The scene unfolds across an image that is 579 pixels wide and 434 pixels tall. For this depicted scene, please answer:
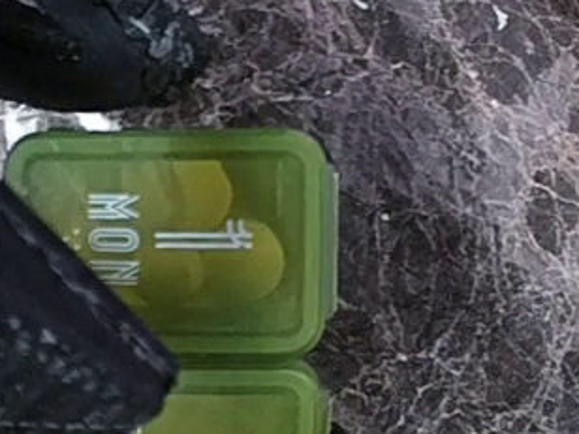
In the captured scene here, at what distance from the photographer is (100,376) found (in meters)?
0.047

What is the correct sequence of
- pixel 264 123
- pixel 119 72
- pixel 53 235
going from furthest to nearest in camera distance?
pixel 264 123 → pixel 119 72 → pixel 53 235

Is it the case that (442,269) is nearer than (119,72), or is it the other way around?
(119,72)

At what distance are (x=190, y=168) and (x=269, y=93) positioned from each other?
0.251 ft

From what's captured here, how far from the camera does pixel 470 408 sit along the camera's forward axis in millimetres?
148

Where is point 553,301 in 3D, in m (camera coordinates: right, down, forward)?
(0.064, 0.022, 0.149)

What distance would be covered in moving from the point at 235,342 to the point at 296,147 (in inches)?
0.96

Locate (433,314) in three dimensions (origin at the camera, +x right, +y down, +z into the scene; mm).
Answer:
(34, 23, 148)

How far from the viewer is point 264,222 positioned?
76 mm

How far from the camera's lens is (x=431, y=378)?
14.8 centimetres

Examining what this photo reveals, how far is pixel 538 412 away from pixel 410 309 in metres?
0.044

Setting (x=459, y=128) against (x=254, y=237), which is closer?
(x=254, y=237)

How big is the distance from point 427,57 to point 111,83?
78mm

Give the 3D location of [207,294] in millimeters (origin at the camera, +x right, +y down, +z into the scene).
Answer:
(-9, 9, 76)

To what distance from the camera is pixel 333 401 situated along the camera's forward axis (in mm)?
147

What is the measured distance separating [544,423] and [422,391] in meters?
0.034

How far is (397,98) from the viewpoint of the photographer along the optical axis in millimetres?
148

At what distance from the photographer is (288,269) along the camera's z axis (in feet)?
0.250

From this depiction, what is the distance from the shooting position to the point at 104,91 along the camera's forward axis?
106 mm

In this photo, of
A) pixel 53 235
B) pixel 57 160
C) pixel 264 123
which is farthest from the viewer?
pixel 264 123

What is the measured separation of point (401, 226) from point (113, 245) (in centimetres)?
8.7

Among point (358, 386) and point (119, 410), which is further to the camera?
point (358, 386)

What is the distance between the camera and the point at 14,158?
7.3 cm
